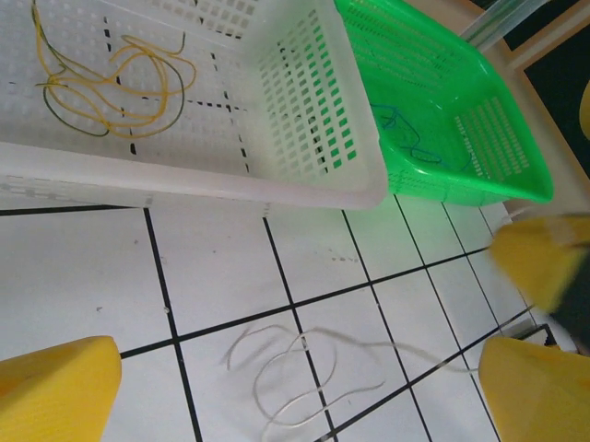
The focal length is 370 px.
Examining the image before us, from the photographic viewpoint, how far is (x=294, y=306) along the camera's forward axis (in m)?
0.305

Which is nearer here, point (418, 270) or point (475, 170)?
point (418, 270)

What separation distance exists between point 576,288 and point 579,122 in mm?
607

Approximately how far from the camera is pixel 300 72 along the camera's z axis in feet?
1.103

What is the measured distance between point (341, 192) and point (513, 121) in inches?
18.05

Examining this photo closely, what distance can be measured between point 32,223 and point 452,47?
560mm

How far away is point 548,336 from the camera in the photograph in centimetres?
48.9

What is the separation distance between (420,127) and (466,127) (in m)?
0.104

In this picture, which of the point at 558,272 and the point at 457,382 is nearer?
the point at 558,272

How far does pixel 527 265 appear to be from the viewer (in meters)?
0.157

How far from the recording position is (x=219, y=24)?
1.184ft

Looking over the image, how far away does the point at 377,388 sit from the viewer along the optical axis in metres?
0.318

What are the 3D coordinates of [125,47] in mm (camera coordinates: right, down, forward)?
(-142, -149, 307)

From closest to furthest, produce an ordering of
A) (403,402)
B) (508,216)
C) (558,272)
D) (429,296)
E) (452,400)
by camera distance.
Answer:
(558,272) < (403,402) < (452,400) < (429,296) < (508,216)

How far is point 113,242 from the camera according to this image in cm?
24.5

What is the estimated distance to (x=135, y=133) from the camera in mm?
283

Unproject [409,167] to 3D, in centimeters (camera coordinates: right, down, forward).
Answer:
(10.1, -4.8, 31.5)
